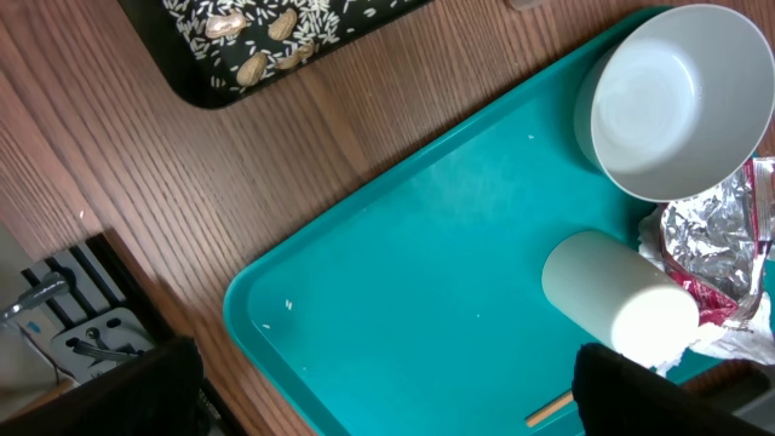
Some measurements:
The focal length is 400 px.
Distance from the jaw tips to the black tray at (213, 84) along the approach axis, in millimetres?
210 mm
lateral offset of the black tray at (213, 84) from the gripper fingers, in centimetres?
12.0 cm to the left
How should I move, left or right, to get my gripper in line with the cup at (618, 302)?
Right
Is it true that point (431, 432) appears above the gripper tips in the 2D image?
No
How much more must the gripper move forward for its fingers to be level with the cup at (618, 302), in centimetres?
12.7 cm
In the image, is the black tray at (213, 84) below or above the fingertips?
Above
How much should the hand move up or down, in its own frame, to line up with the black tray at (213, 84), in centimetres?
3.7 cm up
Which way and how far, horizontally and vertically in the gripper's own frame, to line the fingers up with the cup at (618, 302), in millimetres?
144 mm to the right and 83 mm down
